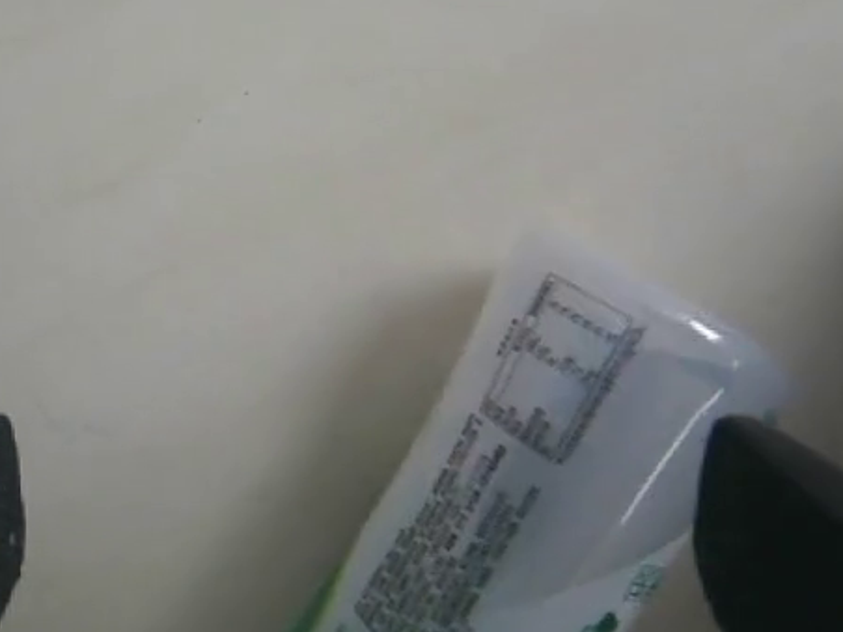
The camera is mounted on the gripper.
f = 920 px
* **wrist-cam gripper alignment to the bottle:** 3.6 centimeters right, 4.1 centimeters down
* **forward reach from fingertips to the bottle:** 5.0 centimeters
